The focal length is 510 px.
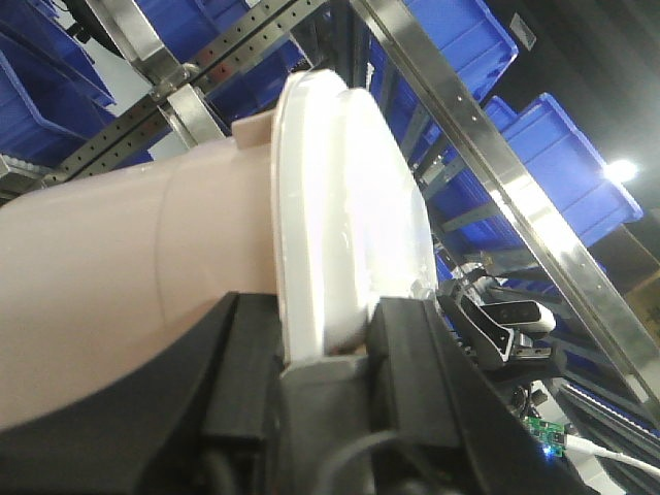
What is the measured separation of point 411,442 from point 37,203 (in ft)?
0.42

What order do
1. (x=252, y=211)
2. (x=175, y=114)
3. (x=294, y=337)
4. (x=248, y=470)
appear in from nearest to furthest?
(x=248, y=470) → (x=294, y=337) → (x=252, y=211) → (x=175, y=114)

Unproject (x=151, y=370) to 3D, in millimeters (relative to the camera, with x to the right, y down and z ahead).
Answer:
(-26, 22, 79)

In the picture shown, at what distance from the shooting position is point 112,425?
6.5 centimetres

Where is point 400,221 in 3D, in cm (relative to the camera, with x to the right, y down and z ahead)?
(2.4, -0.1, 14.9)

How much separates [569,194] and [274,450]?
115.5cm

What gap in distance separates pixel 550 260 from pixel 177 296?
92.1cm

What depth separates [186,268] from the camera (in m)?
0.12

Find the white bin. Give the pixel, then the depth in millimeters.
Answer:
(103,268), 128 millimeters

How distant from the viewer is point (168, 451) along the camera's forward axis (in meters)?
0.06

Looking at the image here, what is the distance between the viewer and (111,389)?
74 millimetres

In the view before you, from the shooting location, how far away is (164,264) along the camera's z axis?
124 millimetres

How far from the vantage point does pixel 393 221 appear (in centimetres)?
14.3

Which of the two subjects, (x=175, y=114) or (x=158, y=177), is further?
(x=175, y=114)

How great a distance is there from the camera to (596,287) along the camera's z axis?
3.048 ft

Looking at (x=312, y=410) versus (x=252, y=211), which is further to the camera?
(x=252, y=211)

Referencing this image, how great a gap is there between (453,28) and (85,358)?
1.22 metres

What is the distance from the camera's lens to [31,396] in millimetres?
127
